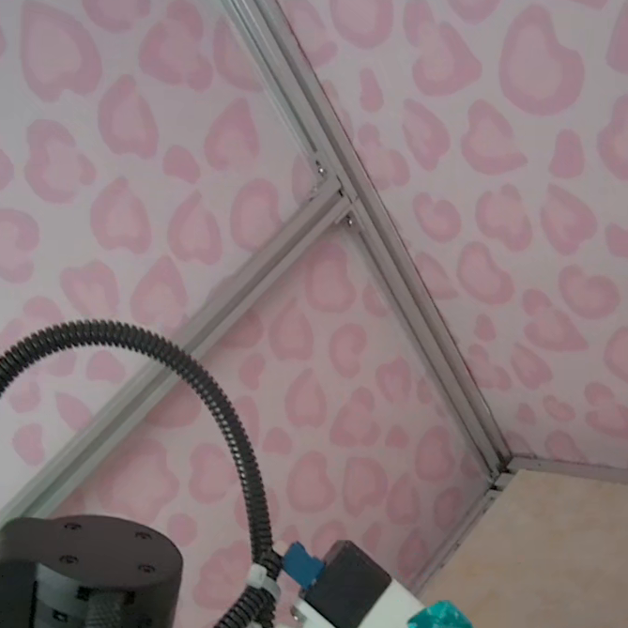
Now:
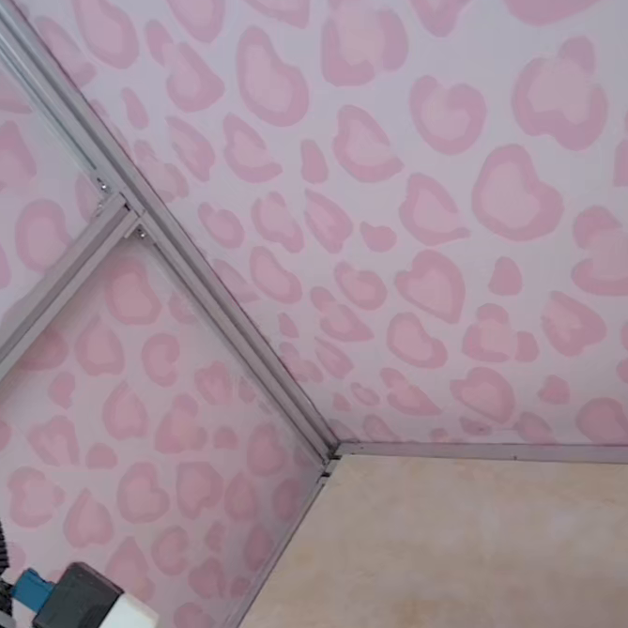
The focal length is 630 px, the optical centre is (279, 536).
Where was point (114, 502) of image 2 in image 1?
[284, 489]
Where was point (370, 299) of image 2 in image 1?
[595, 308]
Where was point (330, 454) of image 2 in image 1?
[501, 467]
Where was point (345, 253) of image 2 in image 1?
[579, 256]
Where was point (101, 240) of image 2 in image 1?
[313, 224]
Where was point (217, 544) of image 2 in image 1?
[374, 545]
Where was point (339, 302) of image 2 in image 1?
[555, 308]
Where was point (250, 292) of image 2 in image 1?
[450, 289]
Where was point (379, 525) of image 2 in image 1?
[564, 550]
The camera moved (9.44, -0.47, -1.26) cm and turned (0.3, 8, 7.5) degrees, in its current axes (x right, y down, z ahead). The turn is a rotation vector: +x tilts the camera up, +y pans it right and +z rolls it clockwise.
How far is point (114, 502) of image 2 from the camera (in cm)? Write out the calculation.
In image 1: (284, 489)
Lens distortion: small
With the camera's turn undone = (284, 489) rotated by (-0.3, -8, -7.5) degrees = (190, 497)
Shift in x = 190 − 114 = 76 px
Pixels from centre = 190 − 279 = -89 px
Depth = (focal length × move right − pixels from centre × move ahead) ÷ shift = (630 × 9.44 − (-89) × (-1.26)) ÷ 76 = (5947.2 − 112.14) ÷ 76 = 5835.06 ÷ 76 = 76.8 cm
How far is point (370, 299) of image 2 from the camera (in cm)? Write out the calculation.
In image 1: (595, 308)
Lens distortion: small, but non-square pixels can throw off triangulation
Depth by eye ≈ 65.9 cm
